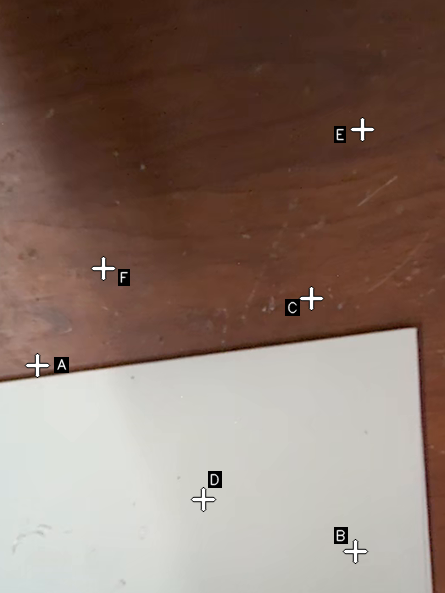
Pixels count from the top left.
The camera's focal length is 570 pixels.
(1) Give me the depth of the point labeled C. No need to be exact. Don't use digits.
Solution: one hundred fifty-two millimetres
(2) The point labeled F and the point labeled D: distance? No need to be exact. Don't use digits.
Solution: seventy-eight millimetres
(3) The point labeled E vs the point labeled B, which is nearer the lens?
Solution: the point labeled E
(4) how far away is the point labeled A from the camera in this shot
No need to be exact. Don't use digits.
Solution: one hundred sixty-four millimetres
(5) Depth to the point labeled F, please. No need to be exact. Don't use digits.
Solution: one hundred fifty-three millimetres
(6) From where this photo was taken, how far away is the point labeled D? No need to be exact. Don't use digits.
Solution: one hundred seventy-five millimetres
